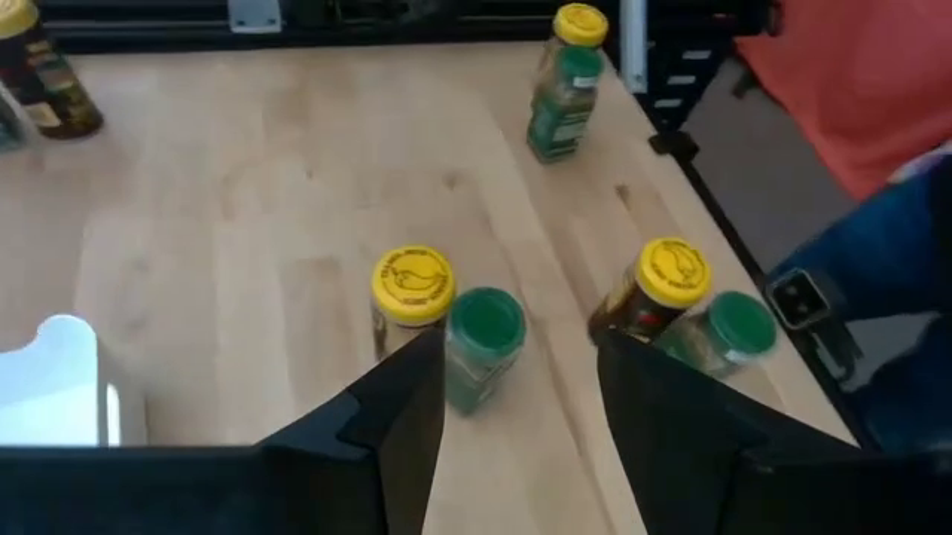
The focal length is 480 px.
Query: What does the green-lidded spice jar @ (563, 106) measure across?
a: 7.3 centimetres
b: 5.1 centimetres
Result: b
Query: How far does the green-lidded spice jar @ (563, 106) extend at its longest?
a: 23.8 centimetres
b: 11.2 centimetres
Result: b
